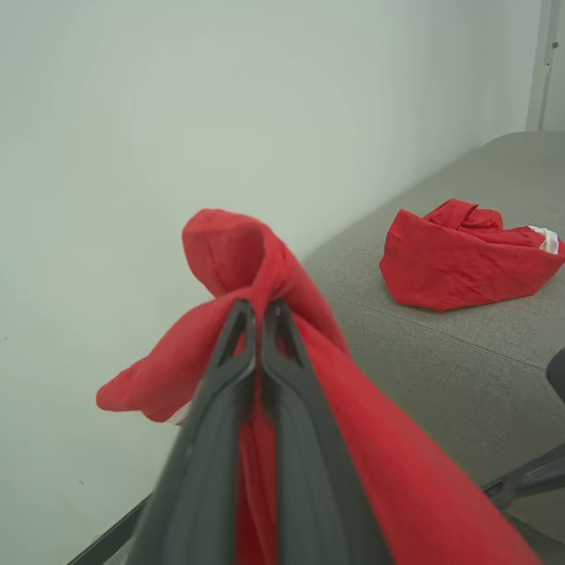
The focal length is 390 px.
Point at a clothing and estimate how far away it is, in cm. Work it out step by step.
Pixel: (459, 262)
Edges: (465, 202), (482, 304)
Size in the image = √((482 − 465)² + (304 − 202)²) = 103 px
Physical size ≈ 12.7 cm
Distance from the camera = focal length × physical size / size in the image = 390 × 12.7 / 103 = 48.1 cm
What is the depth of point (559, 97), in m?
1.170
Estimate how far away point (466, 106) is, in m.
1.085
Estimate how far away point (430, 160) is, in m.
1.036
